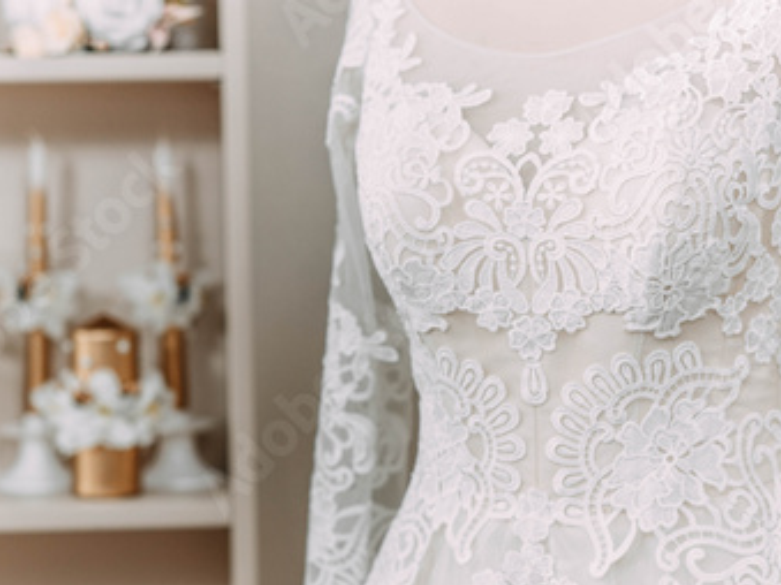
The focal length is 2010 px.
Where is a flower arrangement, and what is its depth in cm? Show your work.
Position in the image: (104, 411)
Edges: (33, 406), (176, 413)
Span in the image = √((176 - 33)² + (413 - 406)²) = 143 px
Real span ≈ 11.9 cm
Distance from the camera = focal length × real span / span in the image = 2010 × 11.9 / 143 = 167.3 cm
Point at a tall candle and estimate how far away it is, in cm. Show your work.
Position in the image: (38, 263)
Edges: (31, 411), (35, 134)
Span in the image = √((35 - 31)² + (411 - 134)²) = 277 px
Real span ≈ 24.0 cm
Distance from the camera = focal length × real span / span in the image = 2010 × 24.0 / 277 = 174.2 cm
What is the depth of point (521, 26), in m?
1.371
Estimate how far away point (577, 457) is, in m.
1.332
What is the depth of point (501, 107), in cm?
135.9
